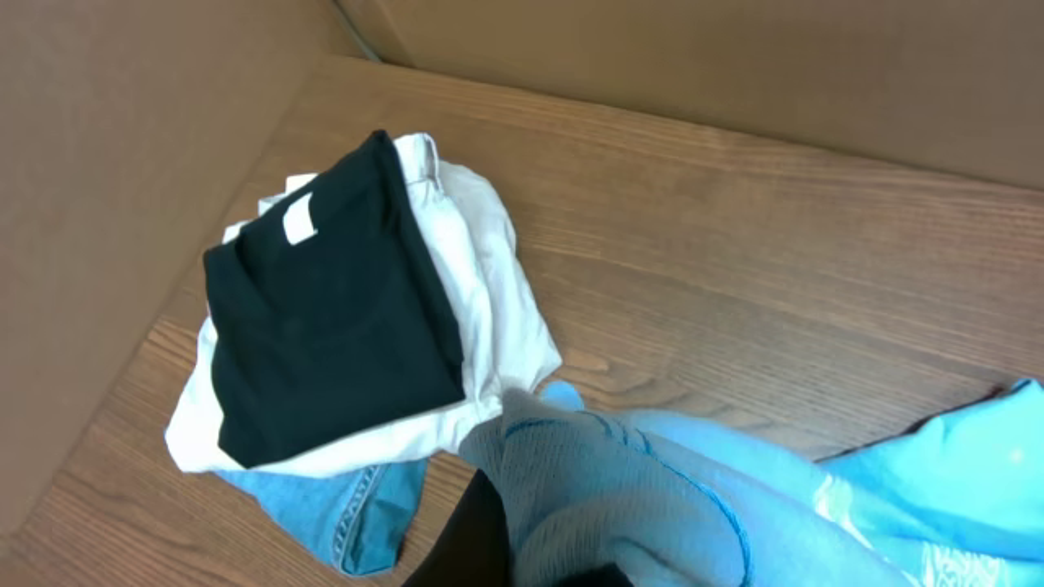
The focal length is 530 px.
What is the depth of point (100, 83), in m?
0.46
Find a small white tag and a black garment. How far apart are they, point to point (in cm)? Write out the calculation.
Small white tag: at (299, 227), depth ≈ 39.9 cm
Black garment: at (338, 356), depth ≈ 37.7 cm
Gap in the image plane ≈ 10.2 cm
Depth gap = 39.9 − 37.7 = 2.2 cm
Straight-line distance = √(gap in the image plane² + depth gap²) = √(10.2² + 2.2²) = 10.4 cm
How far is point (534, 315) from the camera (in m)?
0.44
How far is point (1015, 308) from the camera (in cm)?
40.0
